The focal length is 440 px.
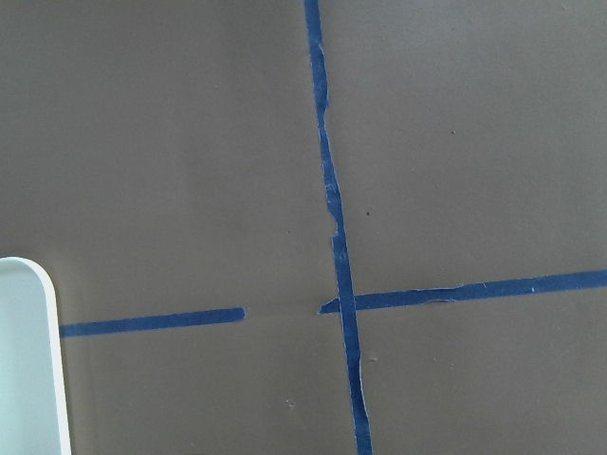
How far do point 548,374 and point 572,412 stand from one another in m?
0.025

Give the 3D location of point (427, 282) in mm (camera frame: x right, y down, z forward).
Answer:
(79, 37, 281)

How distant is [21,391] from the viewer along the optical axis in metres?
0.343

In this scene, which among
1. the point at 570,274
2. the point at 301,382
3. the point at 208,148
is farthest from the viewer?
the point at 208,148

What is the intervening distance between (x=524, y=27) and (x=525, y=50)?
1.5 cm

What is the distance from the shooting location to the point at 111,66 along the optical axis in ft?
1.108

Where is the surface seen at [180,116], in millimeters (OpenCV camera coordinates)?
(-91, -81, 323)

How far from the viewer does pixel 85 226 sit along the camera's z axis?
338mm

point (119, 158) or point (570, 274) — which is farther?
point (119, 158)

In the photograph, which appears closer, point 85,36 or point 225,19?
point 225,19

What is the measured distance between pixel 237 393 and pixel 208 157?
0.169 meters

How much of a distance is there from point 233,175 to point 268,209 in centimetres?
3.6

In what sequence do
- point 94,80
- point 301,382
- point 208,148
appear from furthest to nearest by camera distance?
point 94,80, point 208,148, point 301,382

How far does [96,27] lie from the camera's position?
342 millimetres

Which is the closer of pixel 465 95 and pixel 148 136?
pixel 465 95

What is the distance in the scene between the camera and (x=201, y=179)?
31.8 centimetres

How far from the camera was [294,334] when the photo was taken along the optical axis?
0.299 meters

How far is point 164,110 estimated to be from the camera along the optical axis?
1.071 feet

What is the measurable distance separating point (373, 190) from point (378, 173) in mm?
11

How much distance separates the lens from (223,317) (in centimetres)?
31.1

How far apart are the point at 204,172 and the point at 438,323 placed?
19.2cm

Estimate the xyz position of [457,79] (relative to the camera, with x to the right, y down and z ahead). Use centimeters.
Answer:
(9.8, -9.4, 28.1)

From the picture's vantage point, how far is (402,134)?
0.288 meters
